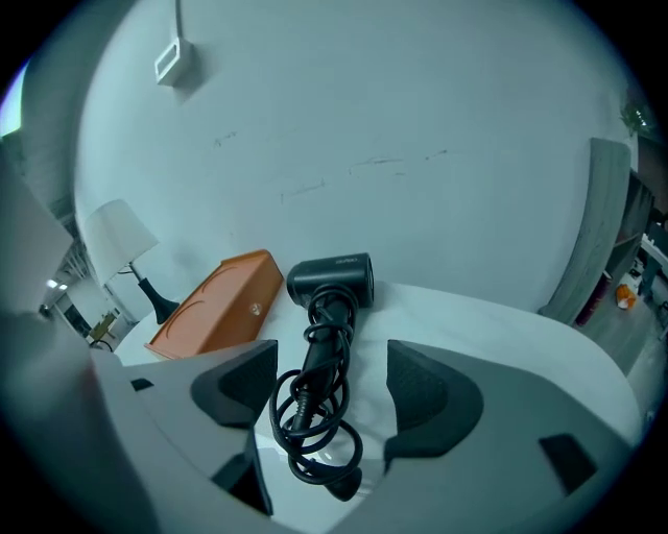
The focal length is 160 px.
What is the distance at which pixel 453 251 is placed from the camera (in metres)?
0.28

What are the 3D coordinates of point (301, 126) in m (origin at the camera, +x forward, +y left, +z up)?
(0.202, 0.053, 0.219)

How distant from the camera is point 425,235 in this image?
271mm

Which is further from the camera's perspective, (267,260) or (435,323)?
(267,260)

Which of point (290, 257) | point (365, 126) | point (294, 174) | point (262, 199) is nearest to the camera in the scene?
point (365, 126)

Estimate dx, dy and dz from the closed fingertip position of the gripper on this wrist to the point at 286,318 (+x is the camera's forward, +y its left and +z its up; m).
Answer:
(0.138, 0.071, -0.037)

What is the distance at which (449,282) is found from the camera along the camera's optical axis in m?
0.32

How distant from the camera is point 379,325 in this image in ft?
0.70

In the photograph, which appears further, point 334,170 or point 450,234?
point 450,234

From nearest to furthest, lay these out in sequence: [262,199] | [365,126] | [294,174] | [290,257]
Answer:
1. [365,126]
2. [294,174]
3. [262,199]
4. [290,257]

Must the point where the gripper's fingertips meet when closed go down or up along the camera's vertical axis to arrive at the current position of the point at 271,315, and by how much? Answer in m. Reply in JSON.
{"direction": "down", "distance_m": 0.036}

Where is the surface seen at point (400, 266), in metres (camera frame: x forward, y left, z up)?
(0.314, -0.138, -0.005)

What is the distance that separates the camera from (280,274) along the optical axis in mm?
326

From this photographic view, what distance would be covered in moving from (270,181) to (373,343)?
0.31 meters

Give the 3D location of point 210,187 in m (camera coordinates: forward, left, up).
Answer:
(0.272, 0.270, 0.168)

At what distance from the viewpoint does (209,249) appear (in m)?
0.37

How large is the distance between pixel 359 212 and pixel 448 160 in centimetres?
17.7

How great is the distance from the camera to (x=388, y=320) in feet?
0.72

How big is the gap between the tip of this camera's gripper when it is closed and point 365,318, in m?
0.14

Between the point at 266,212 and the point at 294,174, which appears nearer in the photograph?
the point at 294,174

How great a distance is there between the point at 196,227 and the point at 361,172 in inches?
16.68

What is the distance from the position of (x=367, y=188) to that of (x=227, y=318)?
288 millimetres

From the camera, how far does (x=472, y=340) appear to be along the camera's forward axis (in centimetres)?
16.0

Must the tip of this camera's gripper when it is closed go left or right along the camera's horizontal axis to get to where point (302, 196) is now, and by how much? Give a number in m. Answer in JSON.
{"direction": "left", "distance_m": 0.050}

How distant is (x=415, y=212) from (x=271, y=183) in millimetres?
263

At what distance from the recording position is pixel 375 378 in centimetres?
15.4

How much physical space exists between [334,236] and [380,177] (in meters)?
0.13
